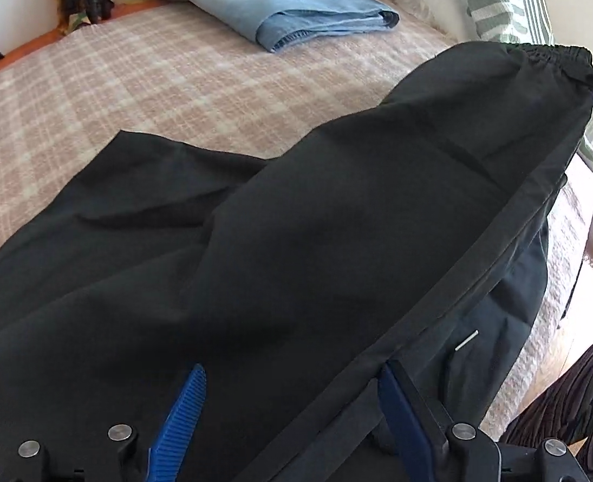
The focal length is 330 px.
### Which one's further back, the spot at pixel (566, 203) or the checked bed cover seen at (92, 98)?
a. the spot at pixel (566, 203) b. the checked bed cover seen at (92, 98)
a

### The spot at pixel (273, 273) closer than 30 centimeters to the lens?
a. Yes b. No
a

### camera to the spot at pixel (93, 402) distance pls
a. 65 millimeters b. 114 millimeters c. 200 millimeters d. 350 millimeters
b

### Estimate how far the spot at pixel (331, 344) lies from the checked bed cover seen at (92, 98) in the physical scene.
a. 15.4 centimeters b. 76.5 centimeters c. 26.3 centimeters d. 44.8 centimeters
c

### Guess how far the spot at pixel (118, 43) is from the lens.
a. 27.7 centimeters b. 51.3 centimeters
a

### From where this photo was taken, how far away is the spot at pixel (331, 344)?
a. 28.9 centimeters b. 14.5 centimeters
b

